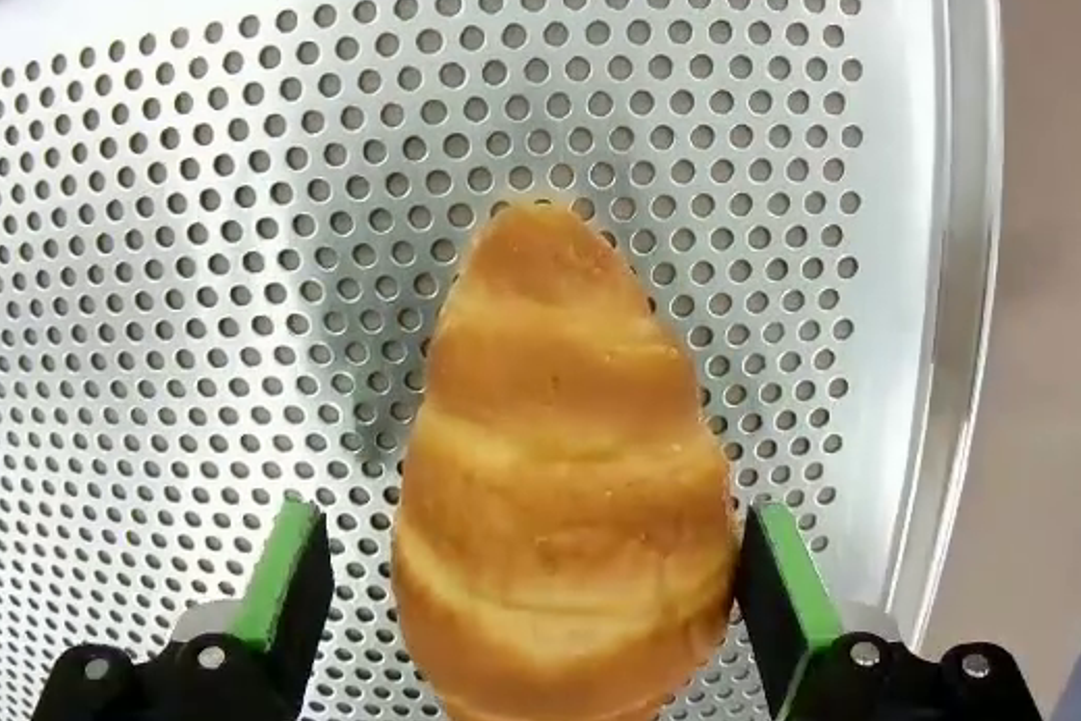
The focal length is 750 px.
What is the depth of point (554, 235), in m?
0.125
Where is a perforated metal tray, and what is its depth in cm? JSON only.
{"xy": [190, 150], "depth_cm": 14.5}
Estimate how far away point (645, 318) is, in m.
0.128
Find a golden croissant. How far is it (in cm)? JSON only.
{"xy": [564, 545], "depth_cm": 11.8}
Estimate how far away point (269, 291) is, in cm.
15.5
